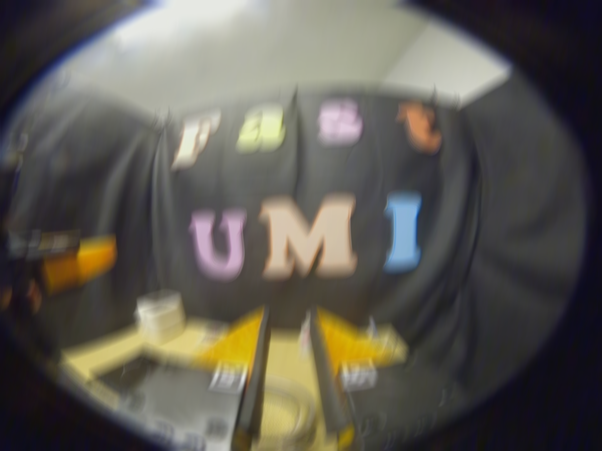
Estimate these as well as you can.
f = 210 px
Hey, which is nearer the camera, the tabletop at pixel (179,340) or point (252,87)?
Between the tabletop at pixel (179,340) and point (252,87), the one more in the foreground is the tabletop at pixel (179,340).
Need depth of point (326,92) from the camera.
The camera sees point (326,92) at a depth of 821 millimetres.
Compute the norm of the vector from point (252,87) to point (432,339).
The distance from point (252,87) to point (432,339) is 1882 millimetres.
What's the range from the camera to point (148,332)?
From the viewpoint of this photo, point (148,332) is 501 millimetres away.
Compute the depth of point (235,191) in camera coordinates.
The depth of point (235,191) is 819 millimetres.
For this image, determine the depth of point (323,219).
The depth of point (323,219) is 764 millimetres.
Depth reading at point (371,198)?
Looking through the camera, point (371,198) is about 748 millimetres away.
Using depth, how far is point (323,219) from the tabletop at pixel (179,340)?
The actual distance between point (323,219) and the tabletop at pixel (179,340) is close to 810 millimetres.
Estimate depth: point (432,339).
As far as I can tell, point (432,339) is 685 millimetres from the camera.
